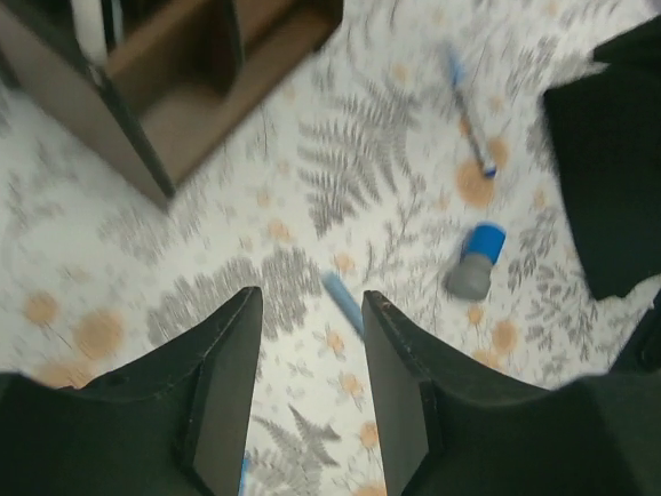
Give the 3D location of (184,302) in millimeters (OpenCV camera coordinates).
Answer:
(-102, 38, 309)

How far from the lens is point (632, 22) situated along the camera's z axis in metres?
0.532

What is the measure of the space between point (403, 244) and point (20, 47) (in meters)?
0.288

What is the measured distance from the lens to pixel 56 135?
289 millimetres

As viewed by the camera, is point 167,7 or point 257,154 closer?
point 167,7

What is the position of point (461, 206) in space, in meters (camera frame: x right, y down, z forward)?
(0.118, -0.038, 0.408)

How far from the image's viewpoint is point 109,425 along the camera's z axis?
0.149 feet

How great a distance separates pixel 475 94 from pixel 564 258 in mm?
184

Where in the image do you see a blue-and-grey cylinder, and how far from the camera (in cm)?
[472, 263], 37.9 cm

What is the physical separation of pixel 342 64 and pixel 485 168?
0.160 metres

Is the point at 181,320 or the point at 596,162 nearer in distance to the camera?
the point at 181,320

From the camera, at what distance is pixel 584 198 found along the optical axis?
45.6cm

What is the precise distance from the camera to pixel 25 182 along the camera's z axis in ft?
0.917

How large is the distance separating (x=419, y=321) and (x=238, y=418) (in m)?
0.291

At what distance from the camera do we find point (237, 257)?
32.7 cm

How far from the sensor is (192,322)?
310mm

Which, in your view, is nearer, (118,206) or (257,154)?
(118,206)

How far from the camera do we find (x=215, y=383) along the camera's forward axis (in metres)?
0.080
